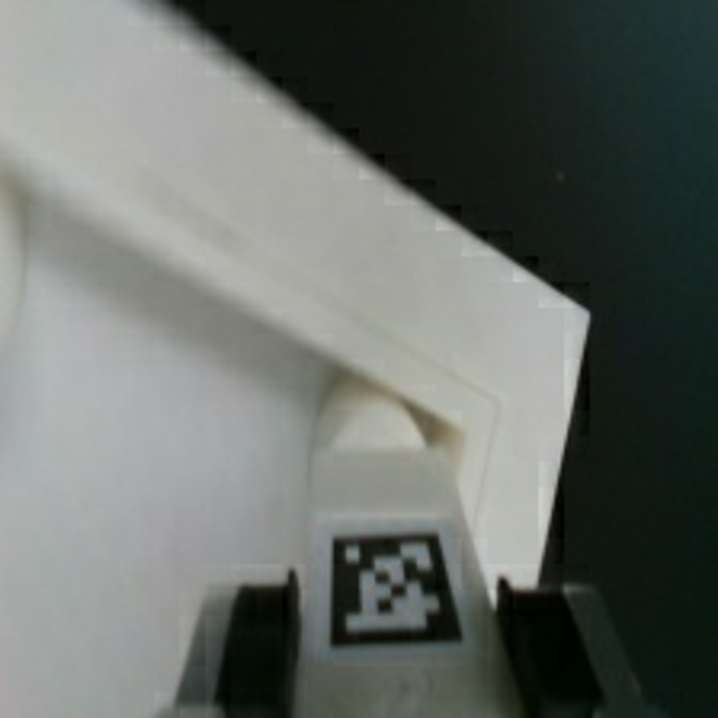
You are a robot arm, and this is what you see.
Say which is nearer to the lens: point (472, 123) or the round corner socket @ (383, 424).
The round corner socket @ (383, 424) is in front.
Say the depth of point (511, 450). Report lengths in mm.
That's 132 millimeters.
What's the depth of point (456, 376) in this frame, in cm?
That's 12.8 centimeters.
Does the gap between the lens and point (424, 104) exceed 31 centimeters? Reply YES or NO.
NO
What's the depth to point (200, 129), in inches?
Somewhere near 4.4 inches.
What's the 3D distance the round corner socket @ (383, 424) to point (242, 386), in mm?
Roughly 44 millimeters in a straight line.
